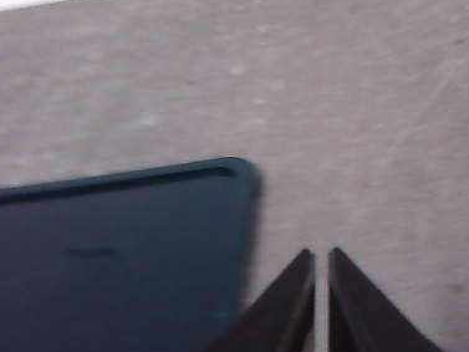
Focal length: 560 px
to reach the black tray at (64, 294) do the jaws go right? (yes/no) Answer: no
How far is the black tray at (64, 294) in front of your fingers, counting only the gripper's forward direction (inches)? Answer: About 5.4 in along the axis.
